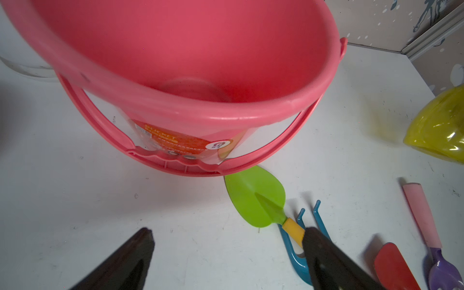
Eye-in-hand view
the pink bucket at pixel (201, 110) horizontal side vs hand:
left
the blue-yellow fork horizontal side vs hand:
right
the green trowel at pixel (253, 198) horizontal side vs hand:
right
forward reach from fingertips to the pink bucket:
0.5 cm
the green trowel along-axis offset from the fingertips:
11.8 cm
TCP to the blue-yellow fork along tool axis:
7.3 cm
